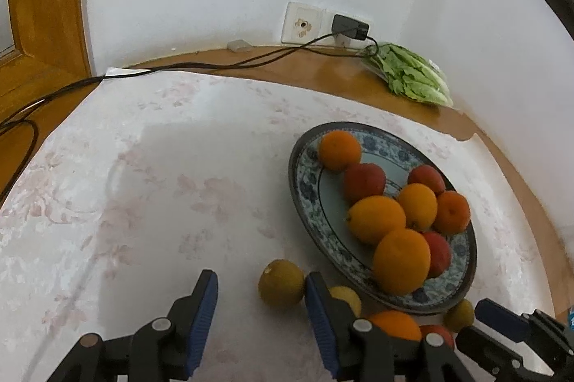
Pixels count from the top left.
[request] The small yellow-green fruit at pixel column 281, row 284 narrower than 0.9 cm?
[reply] nope
[request] The blue-patterned plate at pixel column 322, row 208 is the goal: which vertical direction on screen gets the small yellow-green fruit at pixel column 281, row 284 there?
[reply] up
